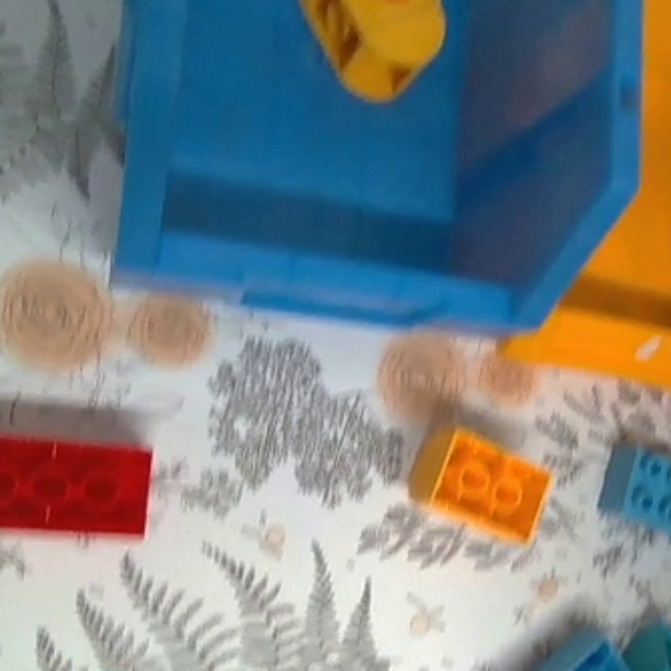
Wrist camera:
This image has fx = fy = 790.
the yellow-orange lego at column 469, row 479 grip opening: 33 millimeters.
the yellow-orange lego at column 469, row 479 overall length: 54 millimeters.
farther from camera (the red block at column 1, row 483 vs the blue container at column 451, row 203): The blue container.
